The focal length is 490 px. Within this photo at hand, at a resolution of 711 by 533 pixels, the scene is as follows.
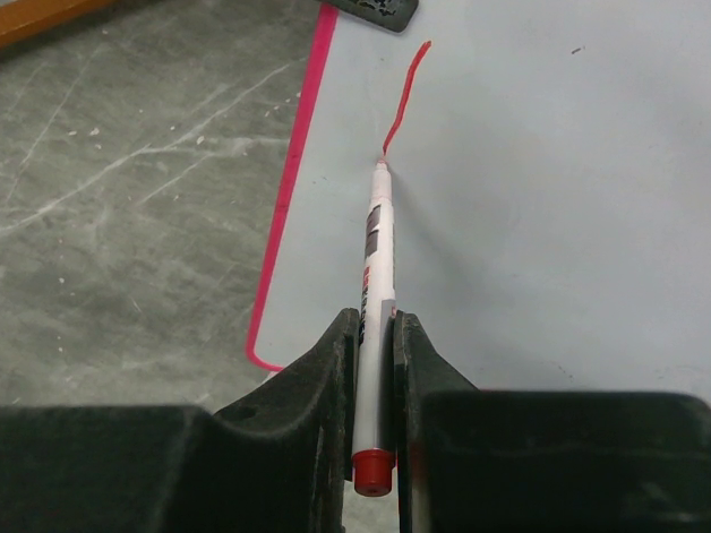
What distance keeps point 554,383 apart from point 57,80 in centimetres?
41.3

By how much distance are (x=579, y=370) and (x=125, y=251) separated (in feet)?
1.093

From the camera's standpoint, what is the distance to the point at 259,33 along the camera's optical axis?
1.251ft

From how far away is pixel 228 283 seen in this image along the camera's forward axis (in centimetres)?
36.2

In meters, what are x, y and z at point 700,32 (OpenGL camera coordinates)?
(0.123, 0.084, -0.163)

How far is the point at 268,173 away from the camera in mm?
374

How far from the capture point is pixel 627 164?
0.210 m

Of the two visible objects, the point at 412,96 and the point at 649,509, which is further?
the point at 412,96

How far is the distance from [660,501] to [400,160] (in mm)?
194

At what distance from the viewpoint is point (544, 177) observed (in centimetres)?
21.7

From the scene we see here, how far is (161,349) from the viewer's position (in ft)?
1.147

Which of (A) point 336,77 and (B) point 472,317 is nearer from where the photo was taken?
(A) point 336,77

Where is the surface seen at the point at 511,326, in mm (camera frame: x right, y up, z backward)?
(100, -38, -308)

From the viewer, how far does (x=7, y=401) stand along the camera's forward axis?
0.328 metres

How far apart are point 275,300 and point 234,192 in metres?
0.116

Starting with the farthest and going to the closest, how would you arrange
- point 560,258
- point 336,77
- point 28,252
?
1. point 28,252
2. point 560,258
3. point 336,77

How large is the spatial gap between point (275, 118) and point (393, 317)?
27.8 cm

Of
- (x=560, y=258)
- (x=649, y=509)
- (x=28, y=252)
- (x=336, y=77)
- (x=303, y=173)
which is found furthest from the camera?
(x=28, y=252)

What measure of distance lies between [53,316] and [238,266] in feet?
0.392

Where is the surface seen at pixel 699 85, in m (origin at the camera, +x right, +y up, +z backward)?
(0.135, 0.071, -0.179)

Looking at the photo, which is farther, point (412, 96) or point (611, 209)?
point (611, 209)

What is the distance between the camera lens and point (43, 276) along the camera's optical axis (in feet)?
1.110

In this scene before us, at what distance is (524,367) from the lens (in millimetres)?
344
